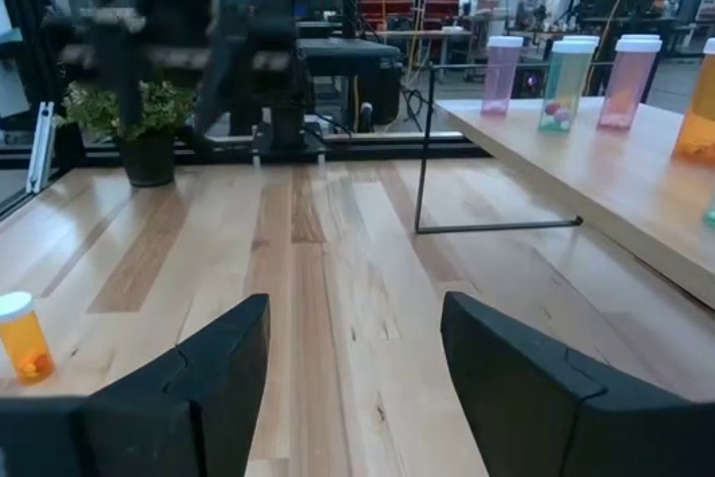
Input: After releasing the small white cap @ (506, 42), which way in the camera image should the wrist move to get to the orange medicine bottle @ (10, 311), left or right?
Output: left
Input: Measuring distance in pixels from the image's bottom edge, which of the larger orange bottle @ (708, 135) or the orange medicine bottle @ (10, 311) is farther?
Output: the larger orange bottle
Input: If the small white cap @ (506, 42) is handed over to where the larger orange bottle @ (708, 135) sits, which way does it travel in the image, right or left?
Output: right
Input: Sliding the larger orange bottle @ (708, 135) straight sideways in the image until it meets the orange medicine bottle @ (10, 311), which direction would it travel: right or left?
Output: left
